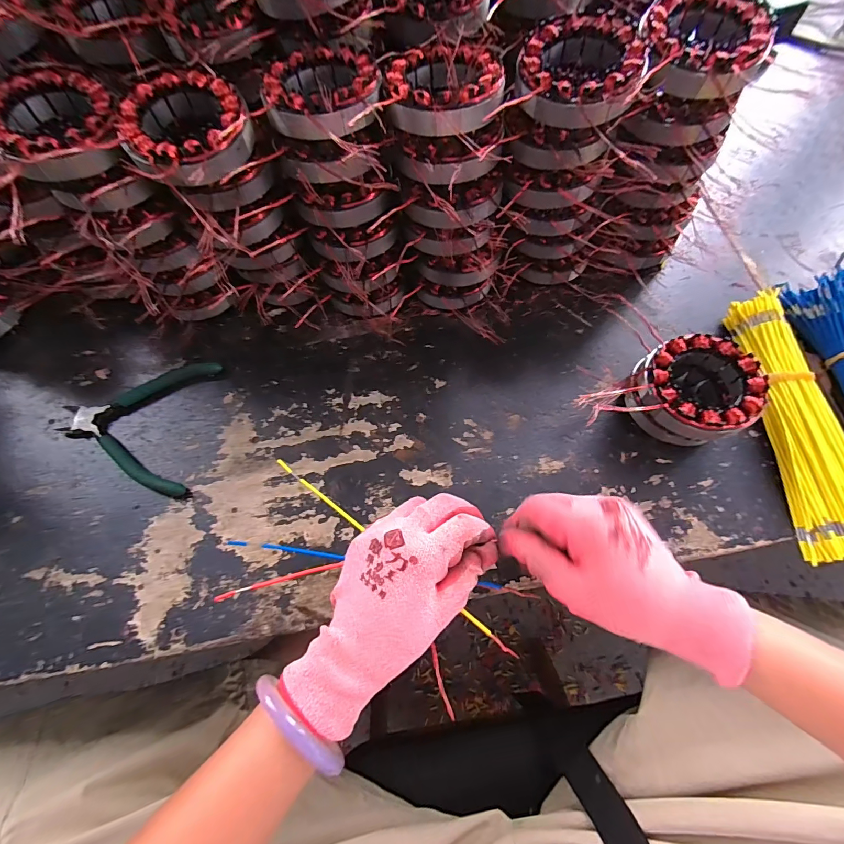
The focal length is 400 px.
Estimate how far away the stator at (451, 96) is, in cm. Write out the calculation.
Edges: (382, 83), (505, 83)
Actual size across the view ≈ 8.9 cm
Size in the image = 505 − 382 = 123 px
Distance = focal length × actual size ÷ size in the image = 400 × 8.9 ÷ 123 = 28.9 cm
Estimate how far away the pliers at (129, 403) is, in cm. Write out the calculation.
Edges: (58, 430), (223, 368)
Actual size across the view ≈ 16.5 cm
Size in the image = √((223 − 58)² + (430 − 368)²) = 176 px
Distance = focal length × actual size ÷ size in the image = 400 × 16.5 ÷ 176 = 37.5 cm
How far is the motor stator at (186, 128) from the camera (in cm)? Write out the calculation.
Edges: (118, 128), (254, 129)
Actual size across the view ≈ 9.8 cm
Size in the image = √((254 − 118)² + (129 − 128)²) = 136 px
Distance = focal length × actual size ÷ size in the image = 400 × 9.8 ÷ 136 = 28.8 cm
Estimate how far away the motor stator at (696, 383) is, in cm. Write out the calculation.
Edges: (625, 390), (769, 390)
Actual size across the view ≈ 12.4 cm
Size in the image = 769 − 625 = 144 px
Distance = focal length × actual size ÷ size in the image = 400 × 12.4 ÷ 144 = 34.4 cm
